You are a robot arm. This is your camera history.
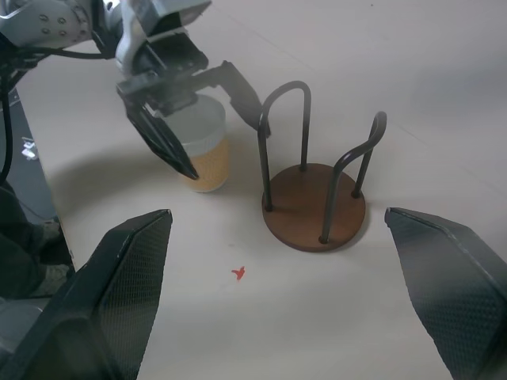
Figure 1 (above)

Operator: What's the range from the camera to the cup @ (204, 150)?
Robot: 28.3 cm
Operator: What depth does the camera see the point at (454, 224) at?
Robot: 7.7 cm
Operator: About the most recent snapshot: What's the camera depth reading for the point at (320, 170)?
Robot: 32.8 cm
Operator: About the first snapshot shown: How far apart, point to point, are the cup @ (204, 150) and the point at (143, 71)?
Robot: 8.4 cm
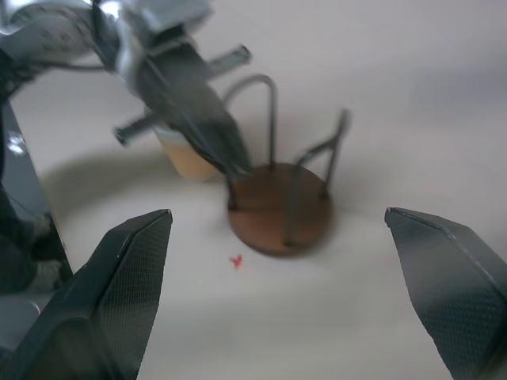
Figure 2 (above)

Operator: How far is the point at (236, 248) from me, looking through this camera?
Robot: 29.8 cm
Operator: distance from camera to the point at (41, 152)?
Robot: 38.4 cm
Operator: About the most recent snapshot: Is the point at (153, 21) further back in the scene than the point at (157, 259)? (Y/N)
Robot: Y
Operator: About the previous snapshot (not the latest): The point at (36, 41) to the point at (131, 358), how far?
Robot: 29.3 cm
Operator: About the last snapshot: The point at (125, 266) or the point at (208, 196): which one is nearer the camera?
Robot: The point at (125, 266)
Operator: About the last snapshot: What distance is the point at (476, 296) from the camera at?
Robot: 6.5 cm
